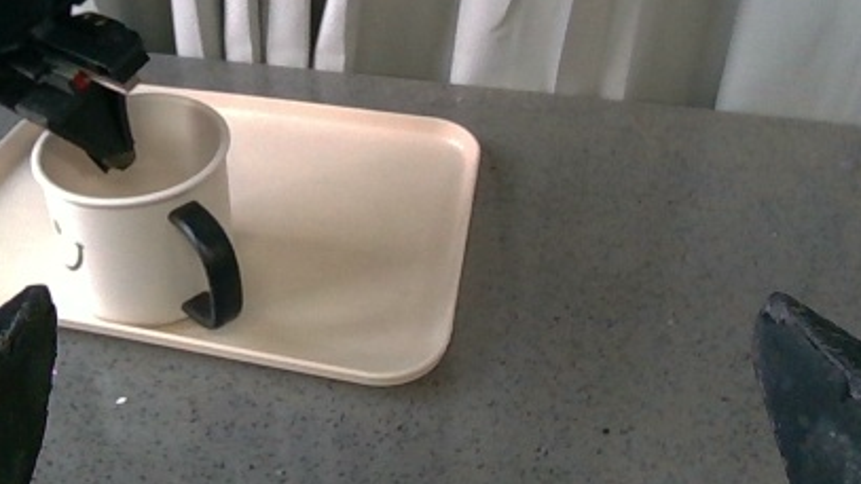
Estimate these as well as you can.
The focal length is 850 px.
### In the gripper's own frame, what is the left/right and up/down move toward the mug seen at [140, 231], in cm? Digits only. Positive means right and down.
(-10.0, 16.8)

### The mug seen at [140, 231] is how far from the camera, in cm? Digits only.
39.1

